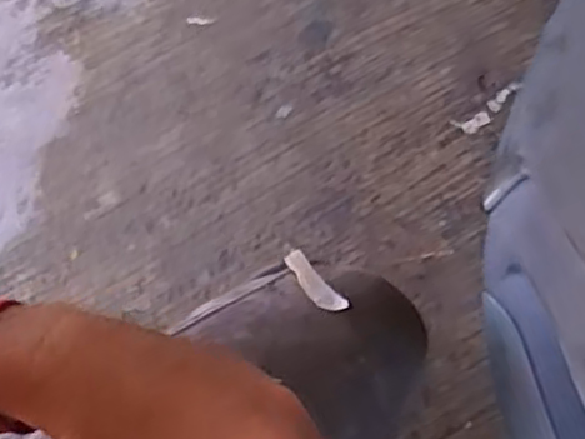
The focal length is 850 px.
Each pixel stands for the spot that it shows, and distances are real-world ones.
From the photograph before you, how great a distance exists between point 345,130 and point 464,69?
0.548ft

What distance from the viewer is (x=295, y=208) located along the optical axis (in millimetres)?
945

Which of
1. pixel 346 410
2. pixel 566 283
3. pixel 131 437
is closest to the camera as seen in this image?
pixel 131 437

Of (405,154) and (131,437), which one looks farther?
(405,154)

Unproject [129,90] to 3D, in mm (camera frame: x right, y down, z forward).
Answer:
(-191, -150, 1024)

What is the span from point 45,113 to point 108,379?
0.746 metres

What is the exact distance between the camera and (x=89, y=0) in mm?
1093

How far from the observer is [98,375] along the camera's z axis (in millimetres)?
314

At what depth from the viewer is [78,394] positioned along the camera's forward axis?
0.310 meters

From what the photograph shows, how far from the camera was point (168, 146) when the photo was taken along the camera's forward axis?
38.82 inches

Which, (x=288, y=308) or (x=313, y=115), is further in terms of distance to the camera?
(x=313, y=115)

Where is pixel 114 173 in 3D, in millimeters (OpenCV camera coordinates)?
(-199, -51, 970)

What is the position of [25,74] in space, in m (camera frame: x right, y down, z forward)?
(-0.314, -0.170, 1.034)

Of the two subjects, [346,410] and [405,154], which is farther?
[405,154]

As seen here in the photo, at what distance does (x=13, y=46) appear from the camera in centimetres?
105.0

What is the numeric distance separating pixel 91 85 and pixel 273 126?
22.4cm

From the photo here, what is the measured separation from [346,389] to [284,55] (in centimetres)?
58.7

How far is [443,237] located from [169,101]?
1.175 feet

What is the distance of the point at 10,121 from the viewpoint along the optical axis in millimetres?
1001

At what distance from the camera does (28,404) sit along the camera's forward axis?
0.312 metres

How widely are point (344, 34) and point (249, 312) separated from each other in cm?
55.5

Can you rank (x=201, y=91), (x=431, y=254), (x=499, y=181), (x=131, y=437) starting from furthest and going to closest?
(x=201, y=91) → (x=431, y=254) → (x=499, y=181) → (x=131, y=437)

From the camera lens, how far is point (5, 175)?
992 millimetres
